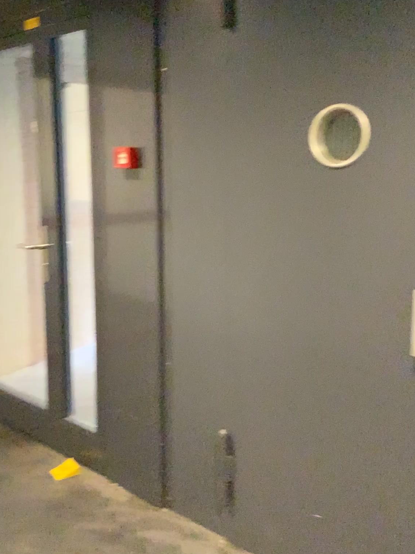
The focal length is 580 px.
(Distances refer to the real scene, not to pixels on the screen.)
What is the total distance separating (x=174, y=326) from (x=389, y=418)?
93cm

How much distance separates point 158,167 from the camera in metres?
2.31

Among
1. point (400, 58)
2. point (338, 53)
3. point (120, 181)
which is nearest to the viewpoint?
point (400, 58)

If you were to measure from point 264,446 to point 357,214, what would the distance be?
0.93 m

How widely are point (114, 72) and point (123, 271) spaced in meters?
0.83

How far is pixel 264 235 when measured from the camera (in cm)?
202

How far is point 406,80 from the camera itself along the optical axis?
1.62 metres

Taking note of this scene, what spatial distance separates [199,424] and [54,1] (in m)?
1.95

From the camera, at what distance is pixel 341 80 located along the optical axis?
175 cm

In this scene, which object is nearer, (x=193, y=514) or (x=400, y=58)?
(x=400, y=58)

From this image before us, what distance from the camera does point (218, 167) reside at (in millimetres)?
2113

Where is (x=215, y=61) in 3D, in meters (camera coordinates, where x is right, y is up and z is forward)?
(0.03, 0.78, 2.06)

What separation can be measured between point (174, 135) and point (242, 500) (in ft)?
4.68

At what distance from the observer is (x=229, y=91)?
203cm

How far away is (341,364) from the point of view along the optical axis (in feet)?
6.22

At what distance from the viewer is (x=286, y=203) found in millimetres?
1942

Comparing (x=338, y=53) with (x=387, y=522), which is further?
(x=387, y=522)

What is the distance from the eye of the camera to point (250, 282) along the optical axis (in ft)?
6.85

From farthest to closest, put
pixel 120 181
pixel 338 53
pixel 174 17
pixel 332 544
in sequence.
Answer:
1. pixel 120 181
2. pixel 174 17
3. pixel 332 544
4. pixel 338 53

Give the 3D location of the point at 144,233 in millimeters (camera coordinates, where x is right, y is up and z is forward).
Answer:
(-263, 183, 2426)

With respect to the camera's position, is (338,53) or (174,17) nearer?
(338,53)

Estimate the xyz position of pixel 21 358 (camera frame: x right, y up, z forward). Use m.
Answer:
(-1.27, -0.56, 4.00)

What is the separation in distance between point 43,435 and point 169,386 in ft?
3.35
